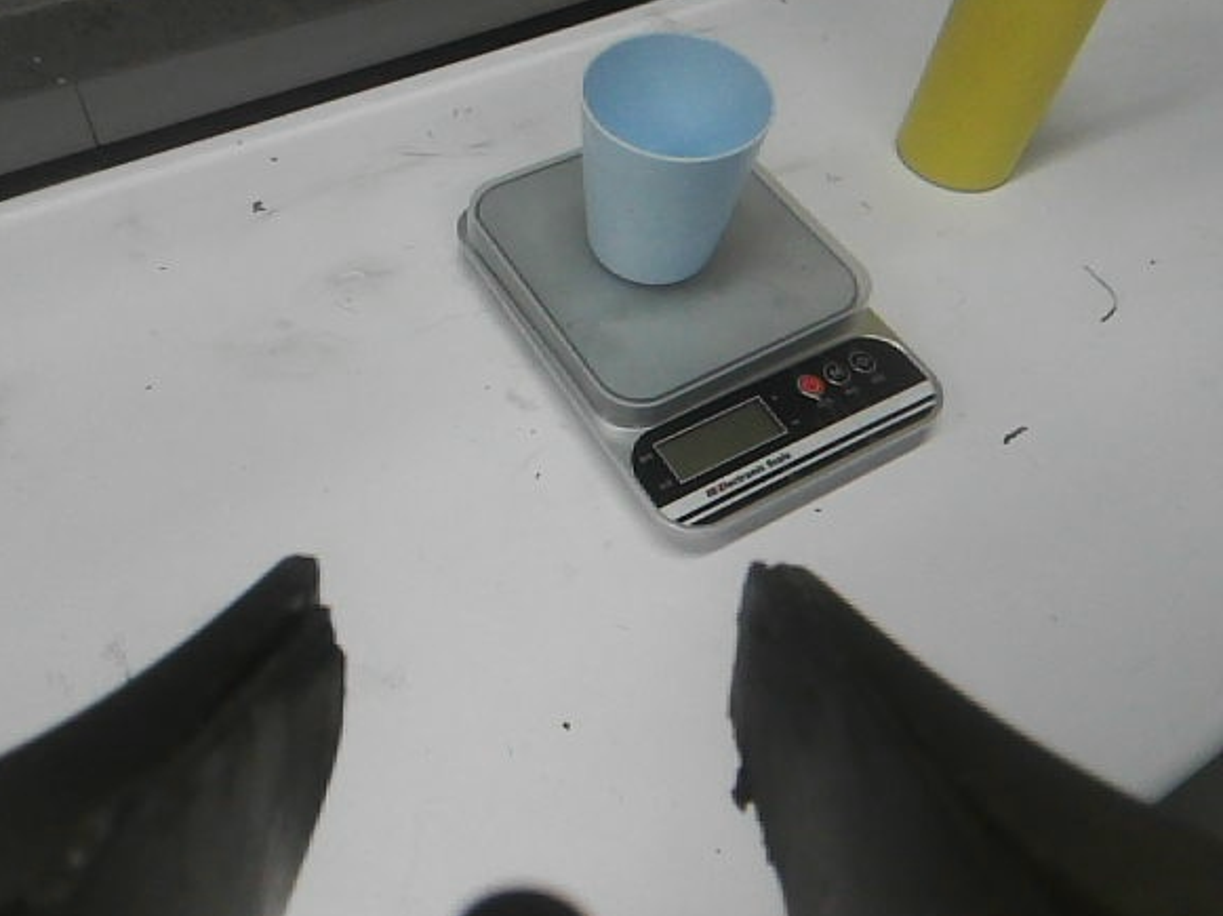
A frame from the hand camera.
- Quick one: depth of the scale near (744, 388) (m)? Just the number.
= 0.438
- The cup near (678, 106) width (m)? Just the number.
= 0.066
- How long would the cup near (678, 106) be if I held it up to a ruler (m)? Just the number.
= 0.099
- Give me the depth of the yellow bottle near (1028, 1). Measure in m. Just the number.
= 0.462
